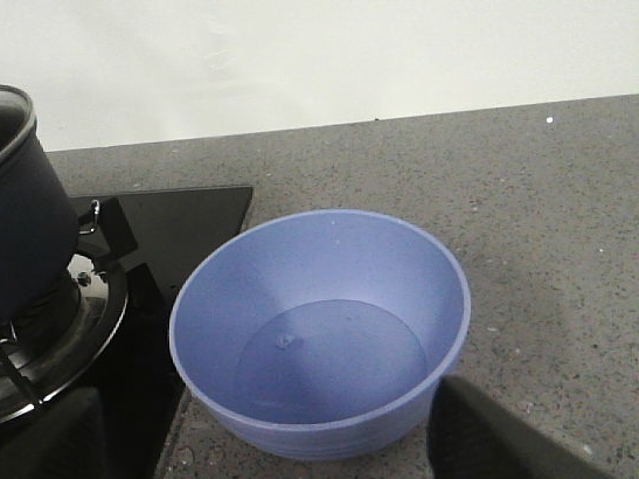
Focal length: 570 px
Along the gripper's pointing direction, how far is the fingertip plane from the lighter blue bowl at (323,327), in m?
approximately 0.21m
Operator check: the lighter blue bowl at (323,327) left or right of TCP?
right
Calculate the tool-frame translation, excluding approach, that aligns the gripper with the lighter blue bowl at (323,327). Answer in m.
right by 0.03m, then down by 0.09m
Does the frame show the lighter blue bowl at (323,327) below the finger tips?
no
